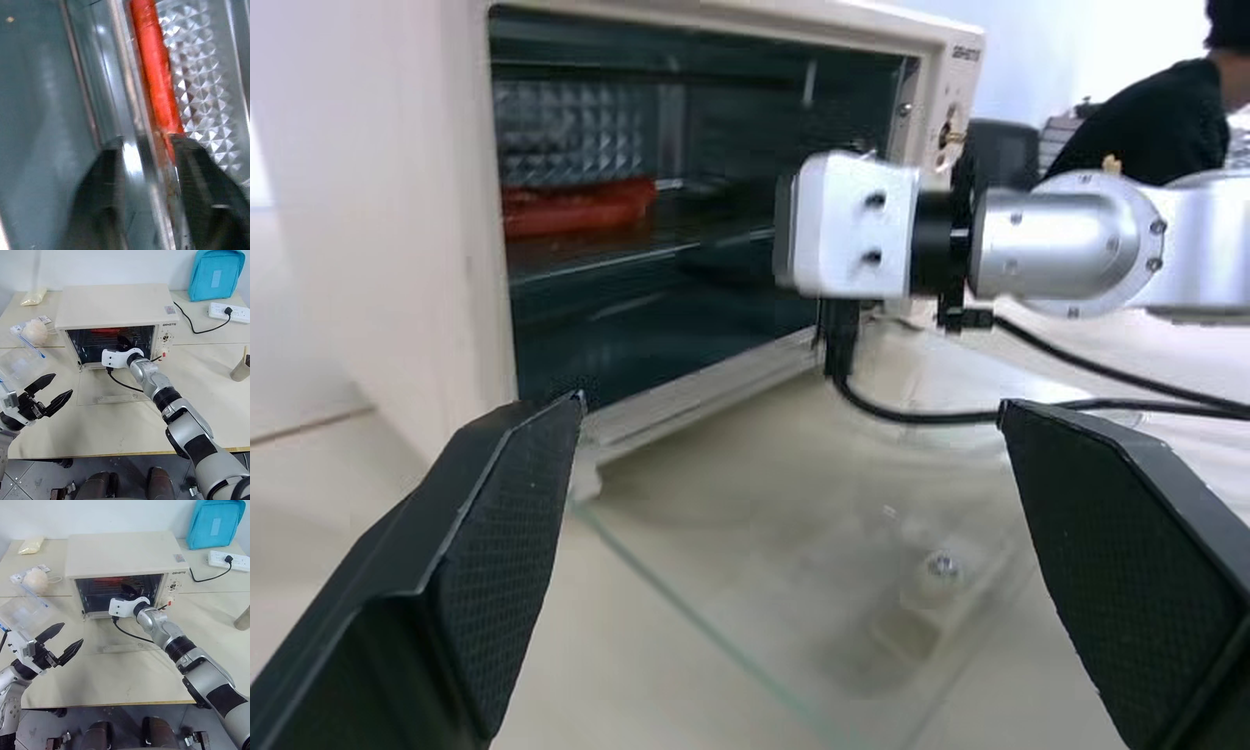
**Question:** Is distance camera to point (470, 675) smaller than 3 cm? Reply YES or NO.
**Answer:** NO

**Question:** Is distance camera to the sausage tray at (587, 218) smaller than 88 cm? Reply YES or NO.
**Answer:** YES

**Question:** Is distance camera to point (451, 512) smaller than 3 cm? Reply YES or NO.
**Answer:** NO

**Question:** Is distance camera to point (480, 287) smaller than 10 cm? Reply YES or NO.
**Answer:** NO

